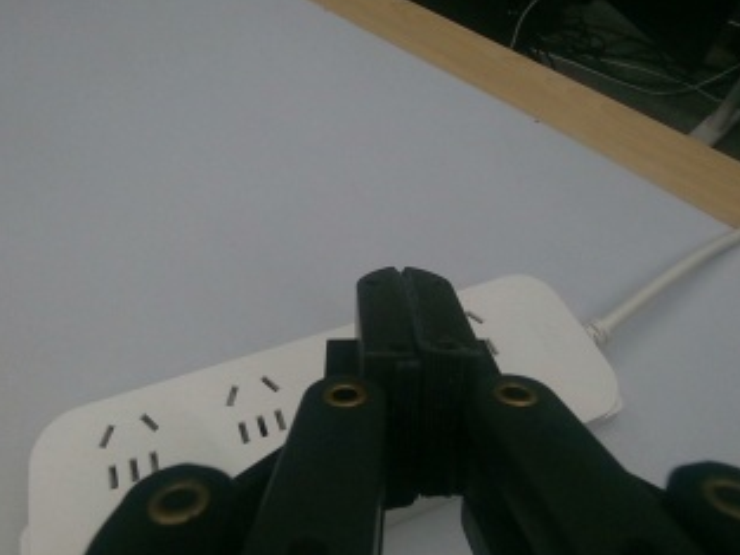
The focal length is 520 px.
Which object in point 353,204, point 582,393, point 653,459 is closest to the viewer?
point 582,393

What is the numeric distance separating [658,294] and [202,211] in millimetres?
231

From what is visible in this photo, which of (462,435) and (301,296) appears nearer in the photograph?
(462,435)

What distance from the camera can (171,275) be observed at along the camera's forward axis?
0.24 meters

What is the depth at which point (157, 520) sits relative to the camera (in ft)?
0.17

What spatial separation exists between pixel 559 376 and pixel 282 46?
30.7 centimetres

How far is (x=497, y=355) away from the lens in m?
0.20

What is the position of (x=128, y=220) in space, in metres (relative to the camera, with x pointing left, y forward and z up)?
(0.126, 0.261, 0.030)

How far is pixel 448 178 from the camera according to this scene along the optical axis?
11.85 inches

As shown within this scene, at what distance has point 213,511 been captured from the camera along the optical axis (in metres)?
0.06

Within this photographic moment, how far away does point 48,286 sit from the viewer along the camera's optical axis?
0.763 feet

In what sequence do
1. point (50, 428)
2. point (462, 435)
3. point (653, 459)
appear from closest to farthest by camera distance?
point (462, 435), point (50, 428), point (653, 459)

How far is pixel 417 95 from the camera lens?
0.35 meters

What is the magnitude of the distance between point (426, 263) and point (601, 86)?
1670 millimetres

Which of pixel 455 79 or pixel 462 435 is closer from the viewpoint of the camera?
pixel 462 435

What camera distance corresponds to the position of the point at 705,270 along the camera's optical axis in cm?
27.5

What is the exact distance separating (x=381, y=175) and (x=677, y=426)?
0.19m

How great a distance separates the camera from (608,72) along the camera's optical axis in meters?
1.71

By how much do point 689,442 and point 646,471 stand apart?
25 mm

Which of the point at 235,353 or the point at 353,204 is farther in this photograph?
the point at 353,204

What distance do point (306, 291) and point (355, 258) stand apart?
32mm

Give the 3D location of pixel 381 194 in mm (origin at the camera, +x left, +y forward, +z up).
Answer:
(-6, 289, 46)

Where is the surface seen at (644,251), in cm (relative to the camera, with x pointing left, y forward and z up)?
(-14.5, 27.9, 1.4)
